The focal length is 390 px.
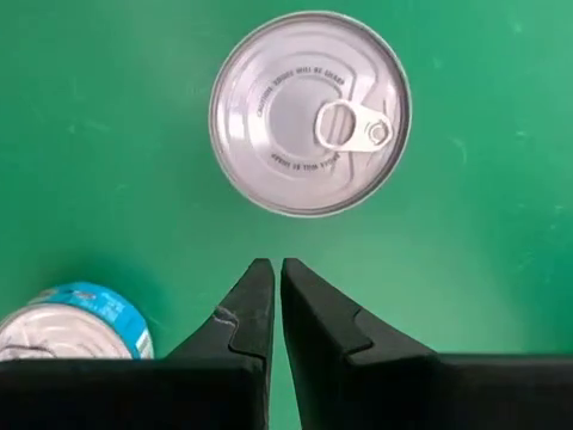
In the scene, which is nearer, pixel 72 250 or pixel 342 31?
pixel 342 31

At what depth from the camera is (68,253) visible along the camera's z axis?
217mm

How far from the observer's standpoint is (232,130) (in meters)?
0.17

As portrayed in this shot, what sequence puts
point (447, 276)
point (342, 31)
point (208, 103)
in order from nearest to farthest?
point (342, 31), point (208, 103), point (447, 276)

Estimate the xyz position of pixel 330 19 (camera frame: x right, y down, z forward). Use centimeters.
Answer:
(1.8, -8.2, 16.5)

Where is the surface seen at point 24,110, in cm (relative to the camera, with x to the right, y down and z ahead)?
(-14.4, -5.8, 19.9)

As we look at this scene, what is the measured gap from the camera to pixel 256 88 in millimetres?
171

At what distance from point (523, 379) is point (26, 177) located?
24.2 centimetres

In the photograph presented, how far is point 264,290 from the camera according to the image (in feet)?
0.28

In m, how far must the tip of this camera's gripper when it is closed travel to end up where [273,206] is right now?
0.08

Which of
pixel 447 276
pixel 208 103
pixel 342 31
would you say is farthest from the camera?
pixel 447 276

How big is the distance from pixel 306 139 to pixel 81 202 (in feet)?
0.43

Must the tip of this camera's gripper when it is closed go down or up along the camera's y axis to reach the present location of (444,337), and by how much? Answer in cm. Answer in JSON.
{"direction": "down", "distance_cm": 5.2}

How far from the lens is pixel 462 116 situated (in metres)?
0.20

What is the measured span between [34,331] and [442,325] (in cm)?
22.5

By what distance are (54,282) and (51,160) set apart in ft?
0.24

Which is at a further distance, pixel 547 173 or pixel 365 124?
pixel 547 173

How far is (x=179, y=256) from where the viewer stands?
0.22 meters

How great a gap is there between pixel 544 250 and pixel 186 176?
0.641 ft

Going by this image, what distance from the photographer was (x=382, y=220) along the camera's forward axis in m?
0.21

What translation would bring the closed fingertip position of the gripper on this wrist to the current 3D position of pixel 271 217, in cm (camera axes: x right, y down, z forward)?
(-0.8, -1.6, 10.4)

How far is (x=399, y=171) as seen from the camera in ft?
0.69

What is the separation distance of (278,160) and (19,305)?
18.6 cm

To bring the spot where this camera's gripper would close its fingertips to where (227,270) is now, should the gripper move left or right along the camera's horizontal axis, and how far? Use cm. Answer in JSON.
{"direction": "left", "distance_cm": 3.3}

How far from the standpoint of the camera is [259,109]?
173 millimetres

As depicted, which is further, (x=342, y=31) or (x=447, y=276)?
(x=447, y=276)

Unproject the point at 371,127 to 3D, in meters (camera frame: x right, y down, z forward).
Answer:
(0.037, -0.039, 0.175)
